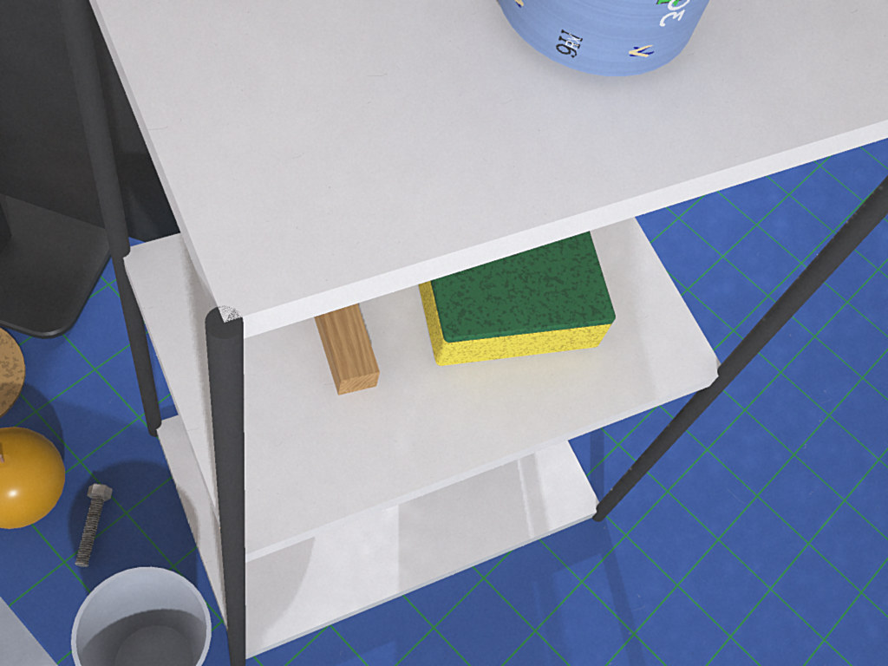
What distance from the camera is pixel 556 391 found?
25.41 inches

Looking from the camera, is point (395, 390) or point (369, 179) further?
point (395, 390)

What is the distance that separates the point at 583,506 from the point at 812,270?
394mm

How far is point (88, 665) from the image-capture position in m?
0.718

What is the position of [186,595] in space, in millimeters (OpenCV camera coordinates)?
(-177, 180, 746)

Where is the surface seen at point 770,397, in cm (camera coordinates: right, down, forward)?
(29.9, 5.9, 99.6)

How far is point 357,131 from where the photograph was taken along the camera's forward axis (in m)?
0.379

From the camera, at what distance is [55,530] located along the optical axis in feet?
2.755

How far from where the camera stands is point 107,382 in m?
0.902

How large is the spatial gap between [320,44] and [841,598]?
72.5 cm

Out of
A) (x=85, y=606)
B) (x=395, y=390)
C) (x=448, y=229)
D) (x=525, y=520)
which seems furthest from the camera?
(x=525, y=520)

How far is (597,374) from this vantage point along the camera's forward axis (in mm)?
655

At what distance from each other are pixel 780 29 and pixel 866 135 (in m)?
0.055

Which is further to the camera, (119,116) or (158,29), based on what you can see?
(119,116)

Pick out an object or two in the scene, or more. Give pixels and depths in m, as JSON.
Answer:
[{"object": "block", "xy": [348, 349], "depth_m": 0.614}]

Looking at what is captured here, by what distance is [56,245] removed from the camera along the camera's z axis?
3.087 feet

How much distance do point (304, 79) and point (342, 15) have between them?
3.4 centimetres

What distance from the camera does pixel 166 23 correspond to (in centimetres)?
38.7
